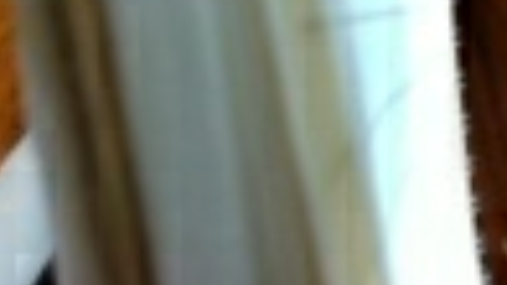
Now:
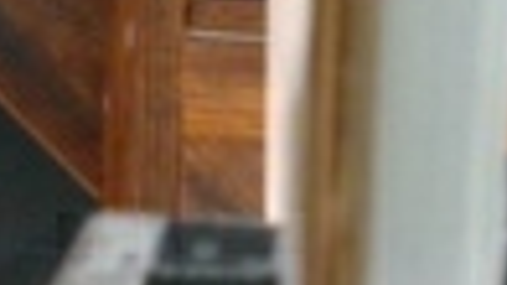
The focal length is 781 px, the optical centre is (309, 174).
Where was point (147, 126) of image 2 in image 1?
out of view
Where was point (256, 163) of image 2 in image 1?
out of view
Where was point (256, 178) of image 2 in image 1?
out of view
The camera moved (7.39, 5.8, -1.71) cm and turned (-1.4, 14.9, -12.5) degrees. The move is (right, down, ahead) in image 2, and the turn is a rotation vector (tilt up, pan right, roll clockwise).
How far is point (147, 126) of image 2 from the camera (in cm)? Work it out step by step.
In image 1: out of view, so can't triangulate
Estimated depth ~ 21.1 cm
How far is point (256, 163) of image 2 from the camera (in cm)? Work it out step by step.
In image 1: out of view, so can't triangulate
Estimated depth ~ 37.0 cm
